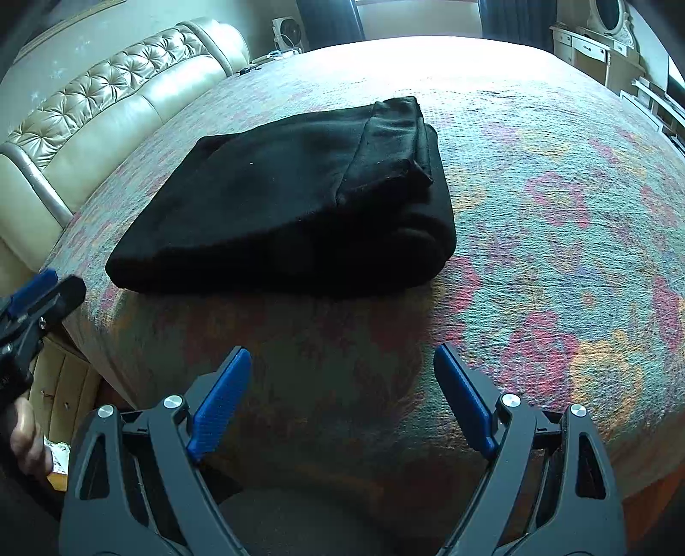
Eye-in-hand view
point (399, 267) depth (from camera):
149 mm.
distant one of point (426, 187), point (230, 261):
Point (230, 261).
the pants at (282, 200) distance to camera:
169 mm.
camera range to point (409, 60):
551 mm.
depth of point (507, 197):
192 mm.
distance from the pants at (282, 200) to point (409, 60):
719 mm.
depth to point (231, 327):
185 mm.
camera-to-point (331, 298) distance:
178 mm.
